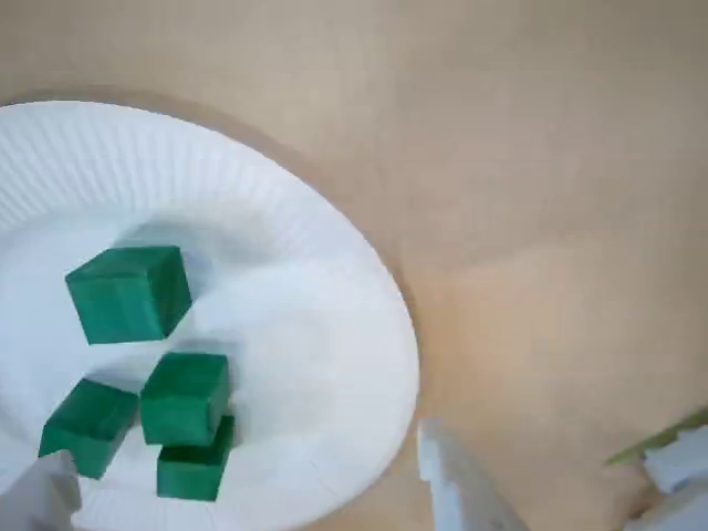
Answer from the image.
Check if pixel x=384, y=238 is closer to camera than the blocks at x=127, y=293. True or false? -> false
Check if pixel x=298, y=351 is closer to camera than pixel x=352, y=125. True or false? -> false
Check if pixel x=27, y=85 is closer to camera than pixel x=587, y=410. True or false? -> true
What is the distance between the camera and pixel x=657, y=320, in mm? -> about 138 mm
